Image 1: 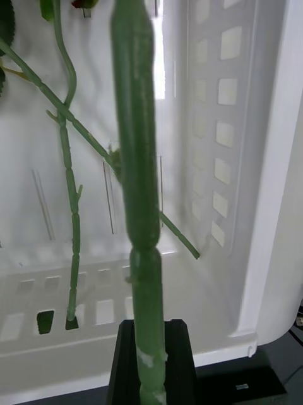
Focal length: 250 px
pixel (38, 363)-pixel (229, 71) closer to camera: pixel (229, 71)
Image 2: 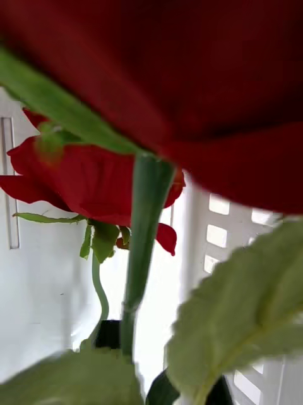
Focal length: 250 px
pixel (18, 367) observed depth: 15.8 cm
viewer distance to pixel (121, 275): 18.4 cm
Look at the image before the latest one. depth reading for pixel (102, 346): 18.5 cm
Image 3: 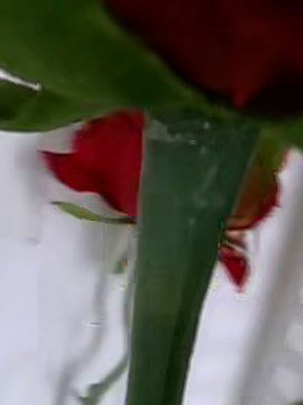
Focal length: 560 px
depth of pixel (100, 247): 25.7 cm
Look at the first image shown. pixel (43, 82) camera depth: 18.5 cm
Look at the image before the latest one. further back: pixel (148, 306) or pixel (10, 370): pixel (148, 306)
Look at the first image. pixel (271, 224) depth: 14.5 cm
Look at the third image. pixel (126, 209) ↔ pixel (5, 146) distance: 5.9 cm
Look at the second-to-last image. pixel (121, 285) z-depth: 18.6 cm
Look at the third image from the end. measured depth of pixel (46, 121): 19.4 cm
